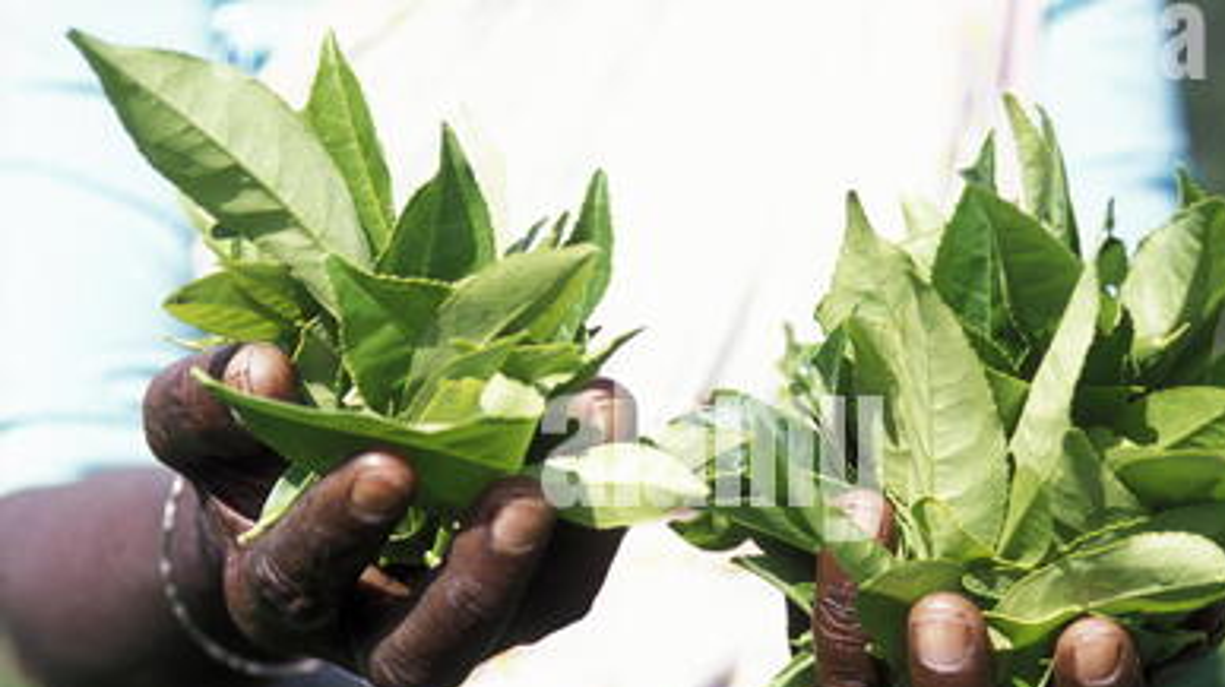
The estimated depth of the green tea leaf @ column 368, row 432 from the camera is 97.8 cm.
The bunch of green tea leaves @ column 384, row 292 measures 16.2 cm across.
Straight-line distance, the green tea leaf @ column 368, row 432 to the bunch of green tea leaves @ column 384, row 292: 4.5 cm.
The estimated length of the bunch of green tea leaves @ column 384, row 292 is 24.2 cm.
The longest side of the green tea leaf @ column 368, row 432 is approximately 10.9 cm.
